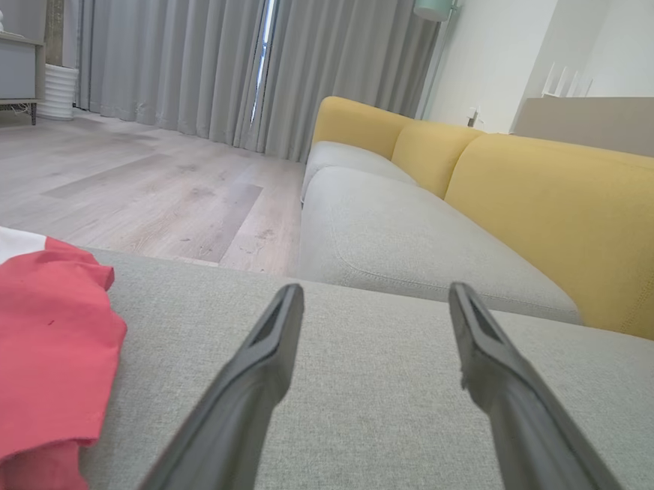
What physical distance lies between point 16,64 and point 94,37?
1.270 m

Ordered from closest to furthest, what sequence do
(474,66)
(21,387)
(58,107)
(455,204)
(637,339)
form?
1. (21,387)
2. (637,339)
3. (455,204)
4. (474,66)
5. (58,107)

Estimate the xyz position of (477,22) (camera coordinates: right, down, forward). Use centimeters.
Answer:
(105.0, -156.4, 250.5)

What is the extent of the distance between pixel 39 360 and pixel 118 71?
152.62 inches

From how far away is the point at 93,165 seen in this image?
1.992m

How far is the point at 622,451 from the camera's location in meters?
0.254

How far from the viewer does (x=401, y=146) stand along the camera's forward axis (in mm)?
2593

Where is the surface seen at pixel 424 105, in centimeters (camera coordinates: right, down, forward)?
(89.2, -128.4, 333.7)

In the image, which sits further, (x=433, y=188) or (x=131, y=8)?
(x=131, y=8)

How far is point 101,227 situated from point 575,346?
4.665ft

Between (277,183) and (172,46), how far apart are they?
5.769ft

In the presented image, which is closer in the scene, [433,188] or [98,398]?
[98,398]

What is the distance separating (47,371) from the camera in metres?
0.193

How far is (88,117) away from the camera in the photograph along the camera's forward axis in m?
3.163

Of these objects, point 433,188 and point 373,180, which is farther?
point 433,188

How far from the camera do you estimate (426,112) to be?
3252 mm

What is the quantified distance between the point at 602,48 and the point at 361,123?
1.547 m

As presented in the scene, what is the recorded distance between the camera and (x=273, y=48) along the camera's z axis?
3365mm

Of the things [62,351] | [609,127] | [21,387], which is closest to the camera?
[21,387]

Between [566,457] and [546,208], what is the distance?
3.533 ft

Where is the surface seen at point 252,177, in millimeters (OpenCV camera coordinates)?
(-494, -455, 2584)

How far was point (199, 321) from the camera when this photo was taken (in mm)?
318

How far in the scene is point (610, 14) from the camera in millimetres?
1608
